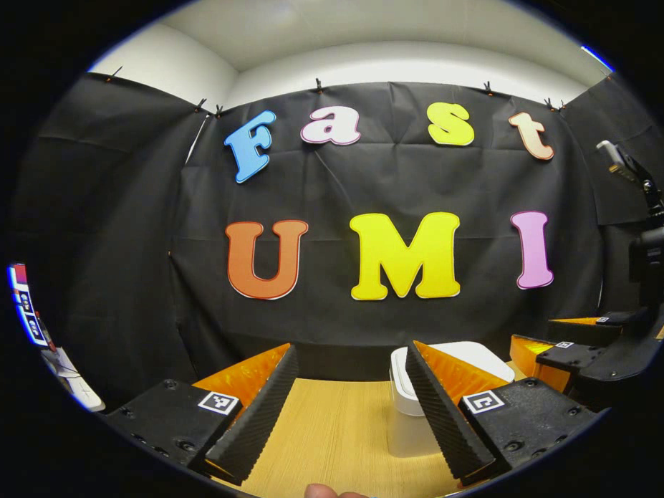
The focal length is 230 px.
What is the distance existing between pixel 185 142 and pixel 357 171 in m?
0.903

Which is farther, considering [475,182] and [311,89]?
[311,89]

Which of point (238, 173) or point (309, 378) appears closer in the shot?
point (309, 378)

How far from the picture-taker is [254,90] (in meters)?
0.975

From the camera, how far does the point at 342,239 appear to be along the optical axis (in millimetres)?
698

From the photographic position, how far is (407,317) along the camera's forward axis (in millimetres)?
632

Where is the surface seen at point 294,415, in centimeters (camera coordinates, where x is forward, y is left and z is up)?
(43.0, 11.2, -47.7)

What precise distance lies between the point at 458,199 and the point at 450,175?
103 millimetres

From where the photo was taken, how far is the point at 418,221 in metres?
0.665

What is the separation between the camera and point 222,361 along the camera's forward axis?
72.3cm

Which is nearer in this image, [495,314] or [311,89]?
[495,314]

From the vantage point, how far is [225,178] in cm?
84.4

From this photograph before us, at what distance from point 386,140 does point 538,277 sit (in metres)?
0.754

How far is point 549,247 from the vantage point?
0.490 m

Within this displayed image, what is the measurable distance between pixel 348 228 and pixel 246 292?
42.4cm

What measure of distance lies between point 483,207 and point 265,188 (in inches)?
30.31

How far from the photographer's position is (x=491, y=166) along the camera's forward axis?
0.636m

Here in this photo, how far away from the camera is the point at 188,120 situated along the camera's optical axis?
2.816ft

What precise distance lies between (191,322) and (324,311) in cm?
56.6

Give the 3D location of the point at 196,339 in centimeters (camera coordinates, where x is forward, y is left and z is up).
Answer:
(74.8, 56.2, -40.6)

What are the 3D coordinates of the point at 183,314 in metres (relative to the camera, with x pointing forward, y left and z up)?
(0.752, 0.611, -0.290)
